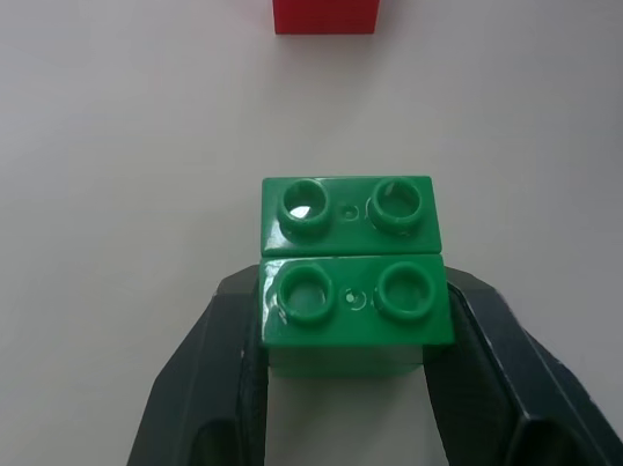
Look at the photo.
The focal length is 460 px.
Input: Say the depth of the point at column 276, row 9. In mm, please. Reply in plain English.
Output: The point at column 276, row 9 lies at roughly 140mm from the camera.
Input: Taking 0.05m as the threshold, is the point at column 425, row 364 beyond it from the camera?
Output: yes
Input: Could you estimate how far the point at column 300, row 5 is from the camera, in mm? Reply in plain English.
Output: From where the picture was taken, the point at column 300, row 5 is about 139mm away.
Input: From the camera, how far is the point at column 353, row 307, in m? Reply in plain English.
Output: From the lens, the point at column 353, row 307 is about 0.077m away.
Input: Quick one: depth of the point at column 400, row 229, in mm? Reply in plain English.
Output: The distance between the lens and the point at column 400, row 229 is 83mm.
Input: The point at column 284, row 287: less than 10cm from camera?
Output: yes
